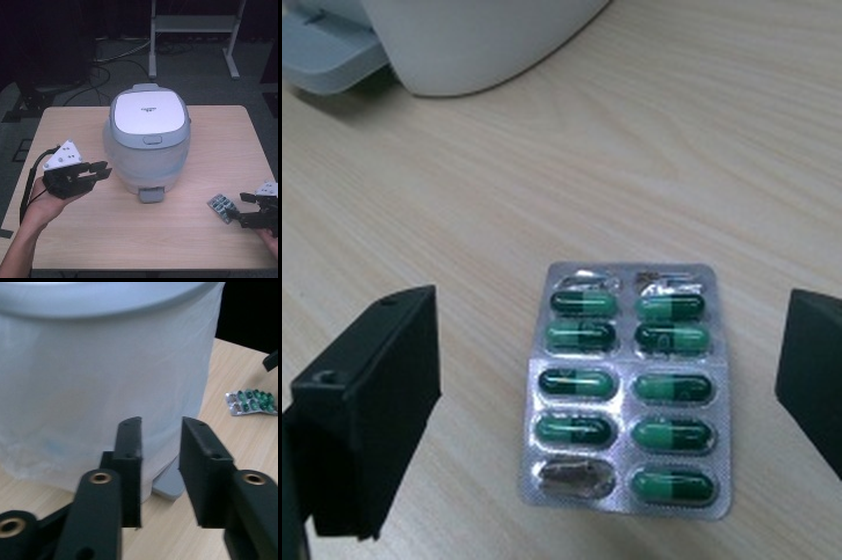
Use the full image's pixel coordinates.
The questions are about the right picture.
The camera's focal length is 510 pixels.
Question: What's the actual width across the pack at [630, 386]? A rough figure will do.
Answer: Looks like 5 centimeters.

